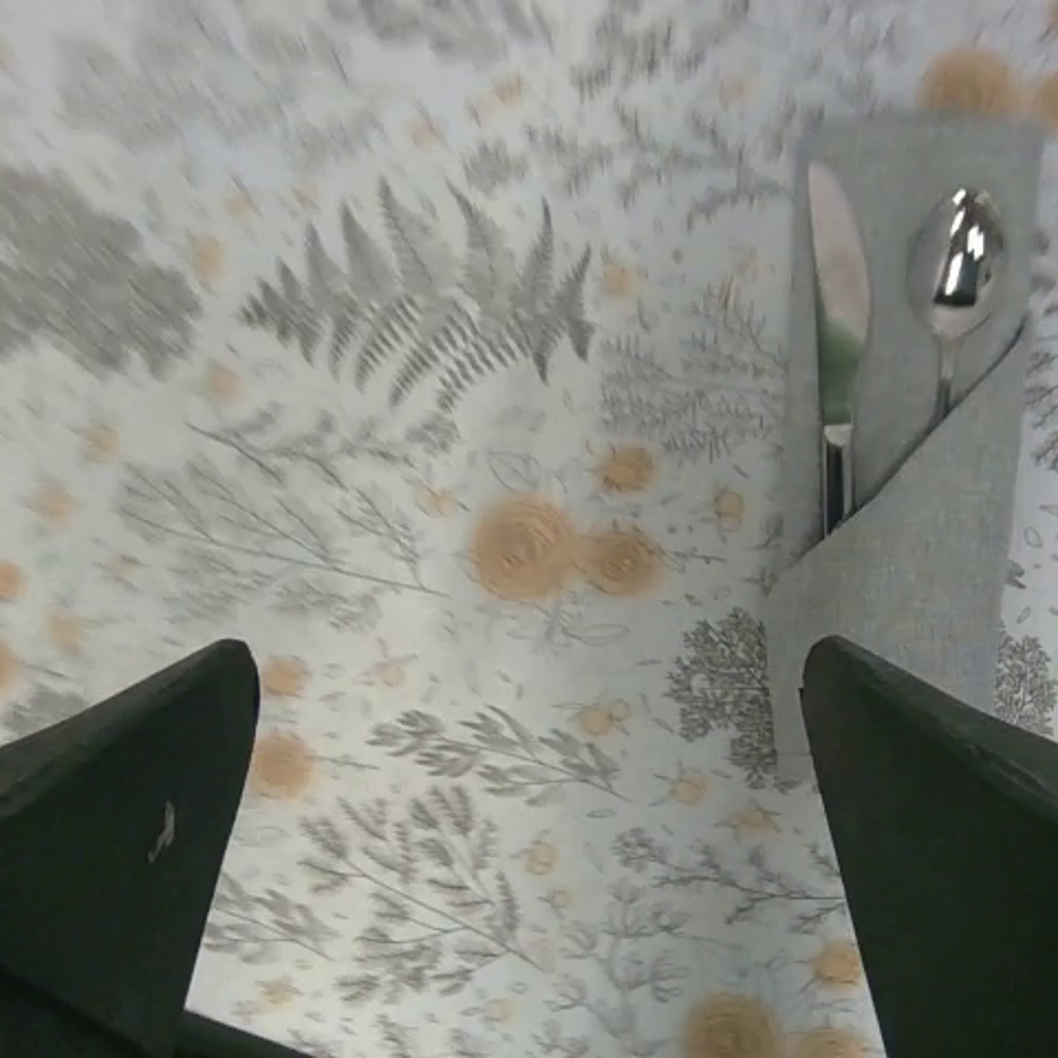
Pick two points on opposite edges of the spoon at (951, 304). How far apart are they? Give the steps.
True span: about 2.9 cm
Edge pixels: (914, 299), (990, 311)
Span in the image = sqrt((990 - 914)^2 + (311 - 299)^2) = 77 px
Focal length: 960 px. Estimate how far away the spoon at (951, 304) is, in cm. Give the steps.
Distance = focal length * true span / span in the image = 960 * 2.9 / 77 = 36.2 cm
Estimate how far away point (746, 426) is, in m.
0.398
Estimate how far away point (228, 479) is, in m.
0.420
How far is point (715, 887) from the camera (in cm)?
39.4
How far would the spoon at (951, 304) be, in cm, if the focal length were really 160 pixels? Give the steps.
Distance = focal length * true span / span in the image = 160 * 2.9 / 77 = 6.0 cm
